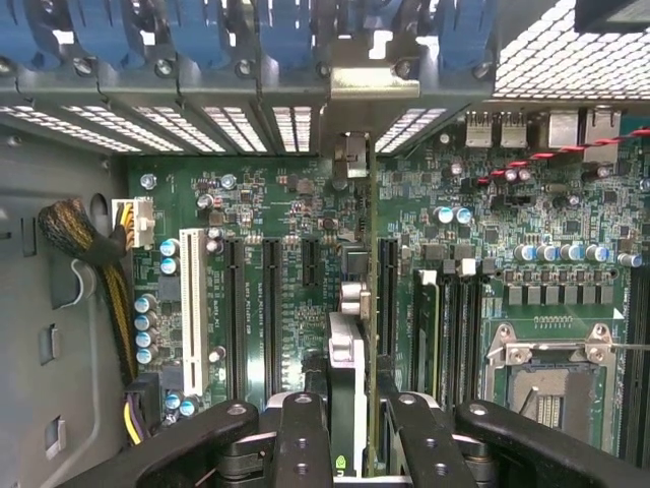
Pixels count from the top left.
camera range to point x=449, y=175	0.21 metres.
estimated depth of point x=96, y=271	0.19 metres.
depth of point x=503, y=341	0.22 metres.
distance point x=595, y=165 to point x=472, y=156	0.06 metres.
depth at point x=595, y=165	0.21 metres.
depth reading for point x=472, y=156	0.21 metres.
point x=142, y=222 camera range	0.19 metres.
